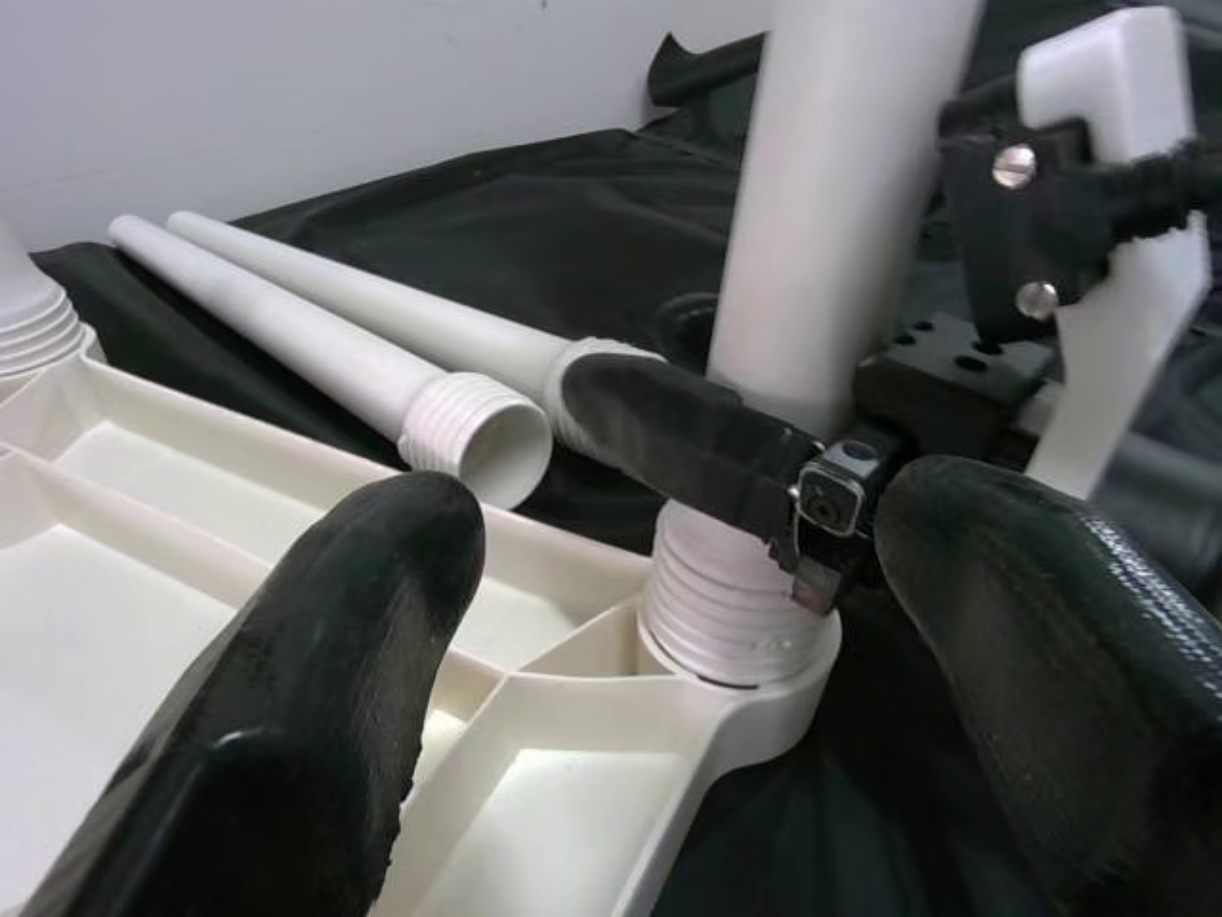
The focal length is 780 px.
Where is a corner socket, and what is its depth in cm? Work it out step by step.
Position in the image: (736, 650)
Opposite edges: (650, 575), (835, 656)
Size in the image = sqrt((835 - 650)**2 + (656 - 575)**2) = 202 px
Physical size ~ 5.3 cm
Distance = focal length * physical size / size in the image = 780 * 5.3 / 202 = 20.5 cm
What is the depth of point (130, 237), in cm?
44.4
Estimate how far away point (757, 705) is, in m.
0.192
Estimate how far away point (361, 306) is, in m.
0.373
